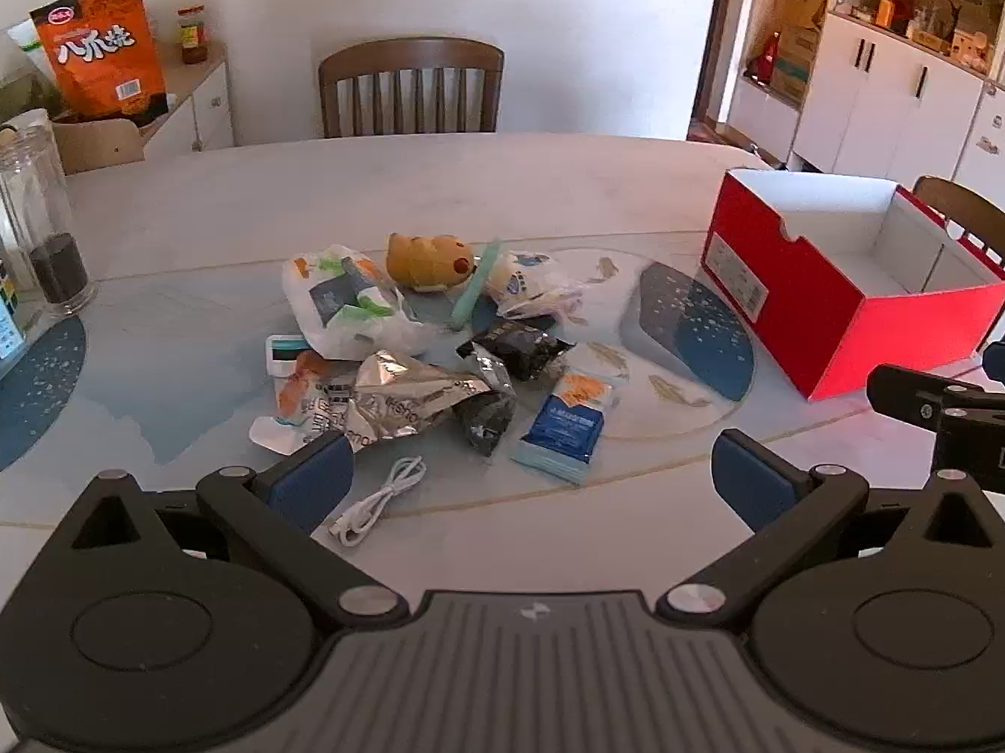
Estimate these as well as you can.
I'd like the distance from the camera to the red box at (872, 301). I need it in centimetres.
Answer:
35.8 centimetres
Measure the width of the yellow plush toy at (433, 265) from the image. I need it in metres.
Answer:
0.045 metres
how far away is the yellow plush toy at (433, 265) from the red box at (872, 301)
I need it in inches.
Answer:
13.7 inches
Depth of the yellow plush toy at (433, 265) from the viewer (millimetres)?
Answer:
459 millimetres
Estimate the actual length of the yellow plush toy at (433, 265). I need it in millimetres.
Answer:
75 millimetres
